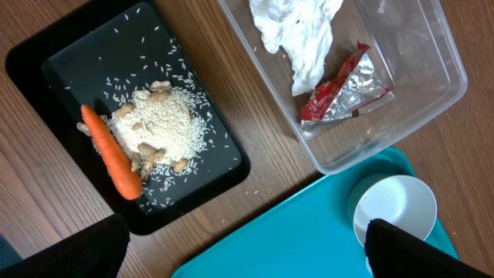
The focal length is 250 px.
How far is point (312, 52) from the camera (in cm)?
30.7
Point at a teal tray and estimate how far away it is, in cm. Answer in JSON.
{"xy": [297, 242], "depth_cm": 39.0}
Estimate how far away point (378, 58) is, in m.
0.343
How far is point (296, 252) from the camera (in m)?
0.393
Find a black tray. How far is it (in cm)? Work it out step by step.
Position in the image: (88, 49)
Endpoints: (67, 15), (186, 212)
Apparent span = √((186 - 67)² + (212 - 15)²) = 230 px
True span ≈ 27.6 cm
Depth = focal length × true span / apparent span = 250 × 27.6 / 230 = 30.0 cm
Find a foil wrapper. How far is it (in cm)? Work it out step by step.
Position in the image: (350, 96)
Endpoints: (301, 109), (376, 71)
Apparent span = √((376 - 301)² + (109 - 71)²) = 84 px
True span ≈ 10.7 cm
Depth = focal length × true span / apparent span = 250 × 10.7 / 84 = 31.8 cm
